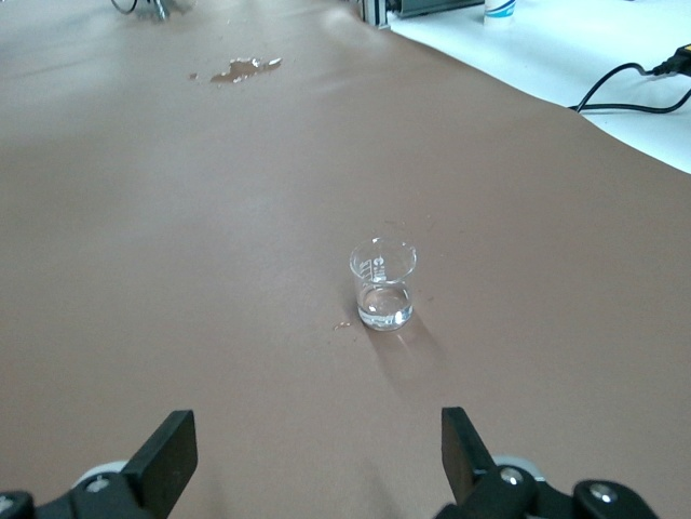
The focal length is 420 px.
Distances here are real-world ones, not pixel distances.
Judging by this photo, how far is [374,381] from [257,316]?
0.12m

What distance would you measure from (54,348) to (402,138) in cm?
43.4

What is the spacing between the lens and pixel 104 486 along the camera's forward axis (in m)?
0.10

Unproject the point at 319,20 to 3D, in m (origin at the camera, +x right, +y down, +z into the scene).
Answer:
(-0.065, -0.541, 0.931)

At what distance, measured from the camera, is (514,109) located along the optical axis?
55.8cm

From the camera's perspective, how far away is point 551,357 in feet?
0.99

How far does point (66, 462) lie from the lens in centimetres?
28.3

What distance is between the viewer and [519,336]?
31.7 cm

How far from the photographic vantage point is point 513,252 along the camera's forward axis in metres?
0.38

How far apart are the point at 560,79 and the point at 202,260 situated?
58.5 cm

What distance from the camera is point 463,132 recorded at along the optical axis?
53.2 centimetres

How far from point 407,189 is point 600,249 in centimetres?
19.5

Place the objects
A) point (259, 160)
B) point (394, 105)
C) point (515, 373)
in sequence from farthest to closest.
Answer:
point (394, 105) > point (259, 160) > point (515, 373)

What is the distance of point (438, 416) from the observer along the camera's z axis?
0.921ft

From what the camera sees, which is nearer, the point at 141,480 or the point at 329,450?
the point at 141,480

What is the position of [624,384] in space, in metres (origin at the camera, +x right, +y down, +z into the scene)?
(0.190, 0.084, 0.283)

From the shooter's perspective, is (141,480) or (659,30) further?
(659,30)

